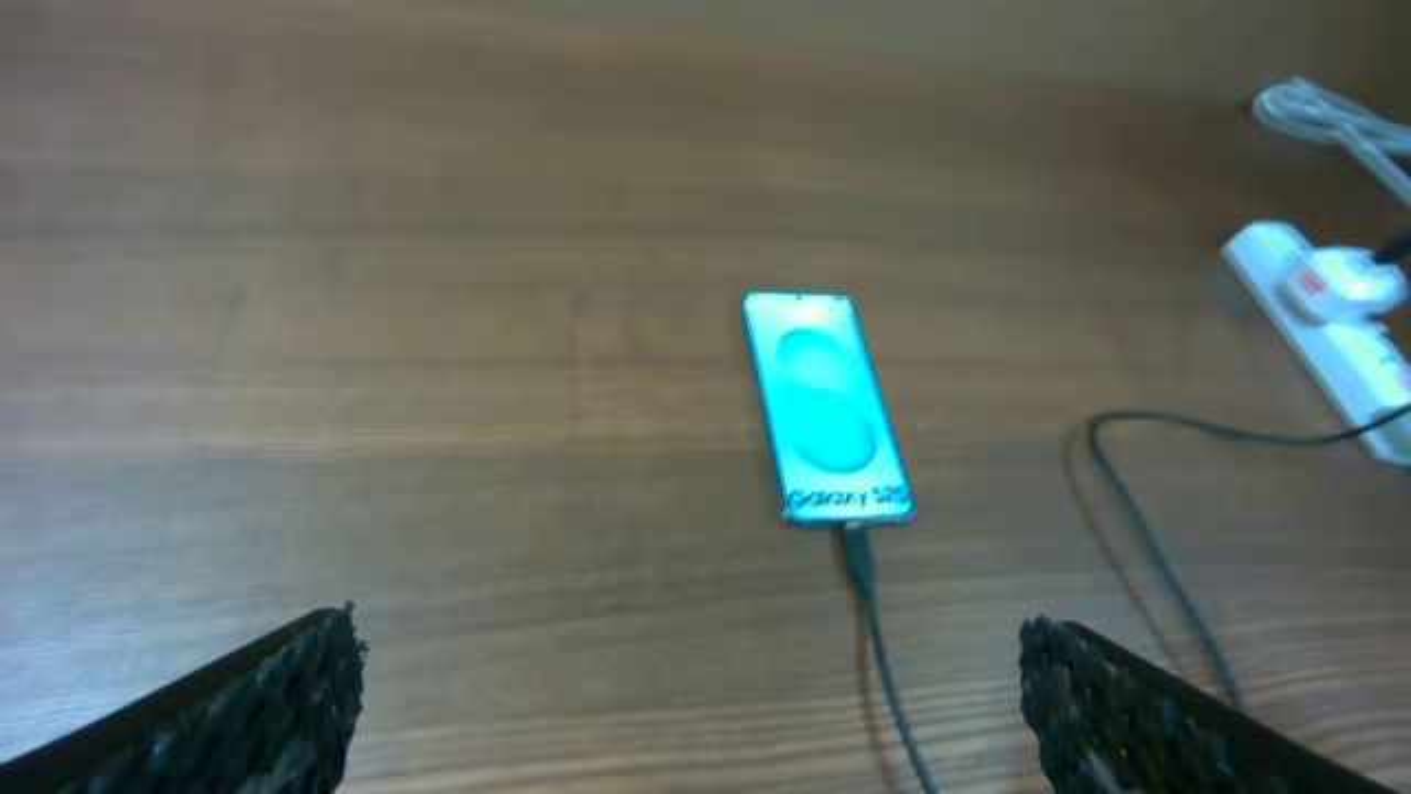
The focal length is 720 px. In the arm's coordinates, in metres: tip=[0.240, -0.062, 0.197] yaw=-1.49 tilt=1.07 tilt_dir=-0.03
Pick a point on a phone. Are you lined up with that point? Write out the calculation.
Phone: pixel (845, 486)
Spot straight below the gripper: below the picture
Offset right in the picture ≈ 0.115 m
Offset up in the picture ≈ 0.143 m
Picture right, in the arm's axes = (cos(yaw), sin(yaw)) = (cos(-1.49), sin(-1.49)) = (0.081, -0.997)
Picture up, in the arm's axes = (-sin(yaw), cos(yaw)) = (0.997, 0.081)
Move = offset right × picture right + offset up × picture up = 0.115 × (0.081, -0.997) + 0.143 × (0.997, 0.081) = (0.152, -0.103) m
Target = tip + move = (0.240, -0.062) + (0.152, -0.103) = (0.392, -0.165) m
Length of the move = √(0.152² + (-0.103)²) = 0.184 m
Lined up (within 0.02 m)? 0.184 ≥ 0.02, so no
